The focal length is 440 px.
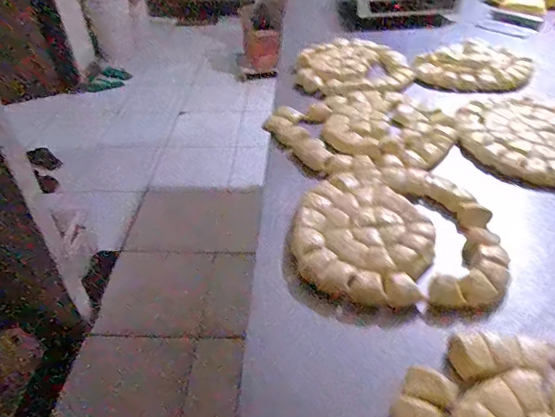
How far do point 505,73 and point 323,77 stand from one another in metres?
0.430

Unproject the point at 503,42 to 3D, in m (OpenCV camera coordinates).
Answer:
(0.615, -0.453, 1.187)

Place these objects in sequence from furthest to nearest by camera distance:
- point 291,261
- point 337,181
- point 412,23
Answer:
point 412,23 → point 337,181 → point 291,261

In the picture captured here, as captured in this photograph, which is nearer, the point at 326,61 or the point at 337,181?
the point at 337,181

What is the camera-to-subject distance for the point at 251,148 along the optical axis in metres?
0.801

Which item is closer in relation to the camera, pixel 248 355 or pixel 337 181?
pixel 248 355

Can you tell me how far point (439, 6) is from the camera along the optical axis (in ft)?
4.507

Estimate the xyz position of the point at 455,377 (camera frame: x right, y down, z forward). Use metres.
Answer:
(0.192, 0.183, 0.472)

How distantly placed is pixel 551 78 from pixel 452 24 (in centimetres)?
42.7

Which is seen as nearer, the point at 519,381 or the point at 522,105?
the point at 519,381

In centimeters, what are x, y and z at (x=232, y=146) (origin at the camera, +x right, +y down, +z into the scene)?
(-7.8, -10.7, 75.5)

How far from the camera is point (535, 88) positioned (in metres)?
0.976

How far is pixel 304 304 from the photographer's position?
57.1 cm

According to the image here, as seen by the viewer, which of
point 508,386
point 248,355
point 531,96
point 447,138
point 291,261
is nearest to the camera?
point 508,386

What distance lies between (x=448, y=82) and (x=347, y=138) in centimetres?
37.0

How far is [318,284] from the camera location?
56.8cm

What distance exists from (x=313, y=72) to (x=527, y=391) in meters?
0.790

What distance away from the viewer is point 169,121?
23.66 inches

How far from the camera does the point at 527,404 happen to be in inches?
17.27

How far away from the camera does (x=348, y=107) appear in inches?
36.09

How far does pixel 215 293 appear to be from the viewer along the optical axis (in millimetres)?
579

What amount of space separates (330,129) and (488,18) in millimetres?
874

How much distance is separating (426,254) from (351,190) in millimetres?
161
